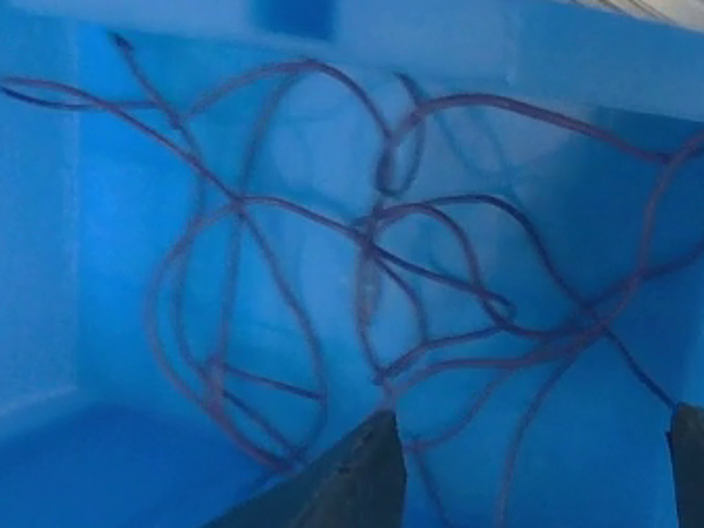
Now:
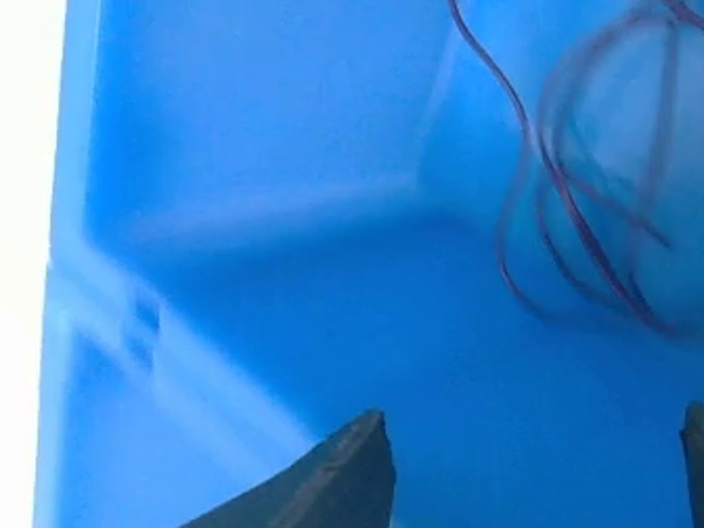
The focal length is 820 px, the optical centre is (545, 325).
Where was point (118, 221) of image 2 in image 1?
out of view
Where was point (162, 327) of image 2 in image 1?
out of view
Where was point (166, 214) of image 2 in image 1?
out of view
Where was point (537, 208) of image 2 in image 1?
[183, 391]
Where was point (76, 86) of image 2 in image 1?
out of view
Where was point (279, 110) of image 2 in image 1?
out of view
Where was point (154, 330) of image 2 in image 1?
out of view
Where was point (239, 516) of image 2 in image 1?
on the gripper
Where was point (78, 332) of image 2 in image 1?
out of view
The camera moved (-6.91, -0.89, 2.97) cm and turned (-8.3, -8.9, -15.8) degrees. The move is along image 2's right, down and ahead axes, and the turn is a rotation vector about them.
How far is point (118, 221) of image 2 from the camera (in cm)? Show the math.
Same point in image 1: out of view, so can't triangulate
Estimated depth: about 18.5 cm
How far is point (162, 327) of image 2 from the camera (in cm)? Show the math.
Same point in image 1: out of view, so can't triangulate
Estimated depth: about 17.5 cm
